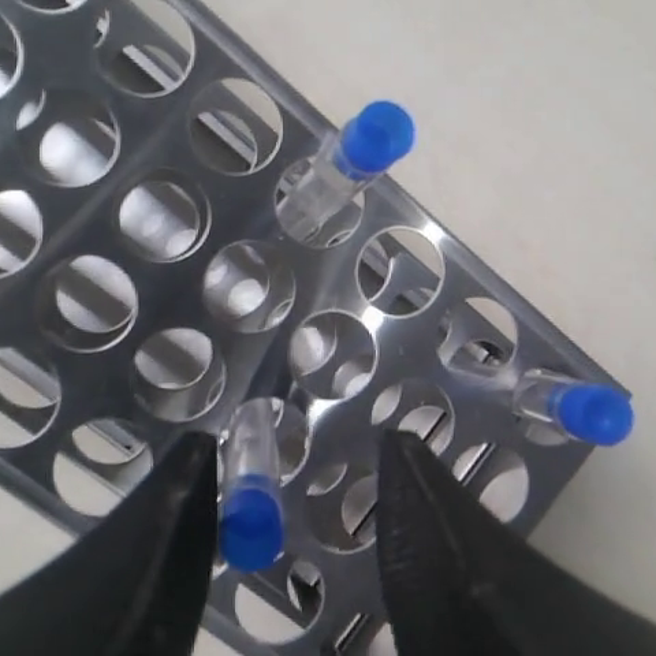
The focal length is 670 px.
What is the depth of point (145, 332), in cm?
15.6
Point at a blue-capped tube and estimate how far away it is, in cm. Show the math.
Location: (593, 413)
Opposite edges: (565, 434), (580, 382)
Size in pixels = √((580 - 565)² + (434 - 382)²) = 54 px
Physical size ≈ 1.2 cm
Distance from the camera = focal length · physical size / size in pixels = 670 · 1.2 / 54 = 14.9 cm
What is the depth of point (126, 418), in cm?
15.4
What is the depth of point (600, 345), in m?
0.28
